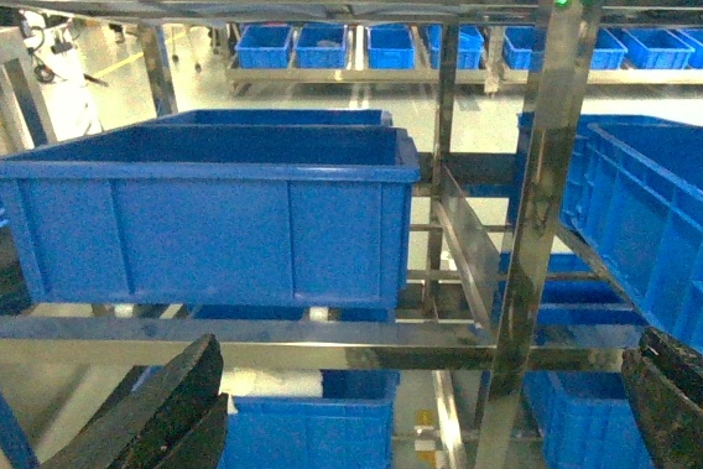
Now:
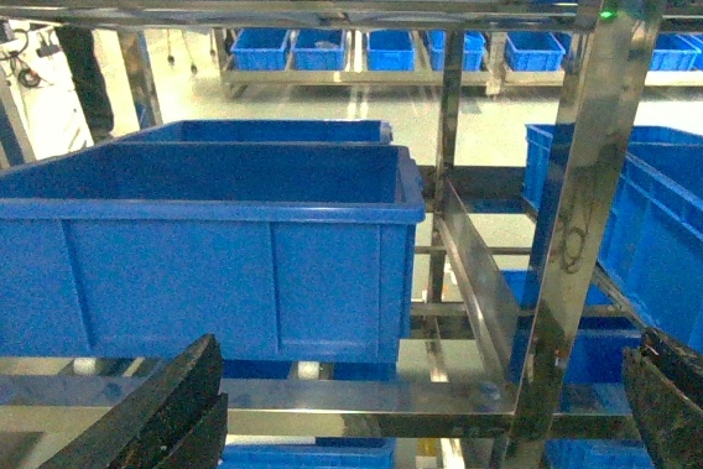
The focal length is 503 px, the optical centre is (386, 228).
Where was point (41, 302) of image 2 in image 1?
[88, 253]
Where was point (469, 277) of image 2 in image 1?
[462, 249]
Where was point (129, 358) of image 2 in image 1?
[164, 304]
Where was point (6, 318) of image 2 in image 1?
[58, 268]
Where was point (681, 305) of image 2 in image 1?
[642, 257]
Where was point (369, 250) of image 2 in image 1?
[372, 206]
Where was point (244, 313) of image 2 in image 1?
[263, 263]
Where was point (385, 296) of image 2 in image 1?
[386, 247]
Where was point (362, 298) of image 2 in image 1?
[365, 249]
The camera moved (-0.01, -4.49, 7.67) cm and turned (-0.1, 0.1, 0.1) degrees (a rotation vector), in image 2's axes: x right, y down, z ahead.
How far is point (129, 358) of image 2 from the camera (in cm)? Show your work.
In image 1: (164, 304)
Lens distortion: small
Corrected for the turn = (164, 304) rotated by (0.1, -0.1, -0.1) degrees = (163, 304)
Disparity in y = 304 - 358 = -54 px
Pixels from centre = 304 - 228 = 76 px
Depth = (focal length * move down - pixels from centre * move ahead) / disparity = (503 * (-4.49) - 76 * 7.67) / (-54) = (-2258.47 - 582.92) / (-54) = -2841.39 / (-54) = 52.6 cm
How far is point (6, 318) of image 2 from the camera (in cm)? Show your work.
In image 1: (58, 268)
Lens distortion: small
Corrected for the turn = (58, 268) rotated by (0.1, -0.1, -0.1) degrees = (57, 268)
Disparity in x = 57 - 6 = 51 px
Pixels from centre = 57 - 386 = -329 px
Depth = (focal length * move right - pixels from centre * move ahead) / disparity = (503 * (-0.01) - (-329) * 7.67) / 51 = (-5.03 - (-2523.43)) / 51 = 2518.4 / 51 = 49.4 cm
